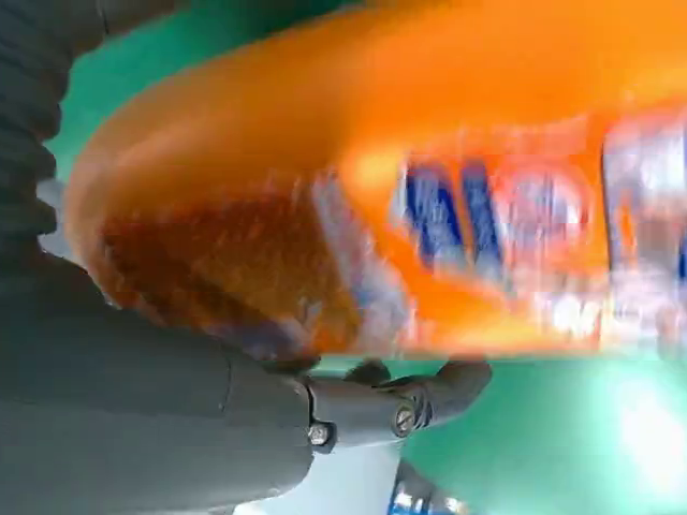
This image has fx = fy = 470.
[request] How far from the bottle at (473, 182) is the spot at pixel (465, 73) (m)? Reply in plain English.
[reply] Roughly 0.018 metres in a straight line.
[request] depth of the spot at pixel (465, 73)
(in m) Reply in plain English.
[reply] Its depth is about 0.072 metres.
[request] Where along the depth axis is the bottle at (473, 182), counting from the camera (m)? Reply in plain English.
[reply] 0.079 metres from the camera.
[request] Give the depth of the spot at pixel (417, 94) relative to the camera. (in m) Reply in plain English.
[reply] That's 0.076 metres.
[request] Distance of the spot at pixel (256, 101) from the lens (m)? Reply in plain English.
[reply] About 0.092 metres from the camera.
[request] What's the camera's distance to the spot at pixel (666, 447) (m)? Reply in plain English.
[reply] That's 0.228 metres.
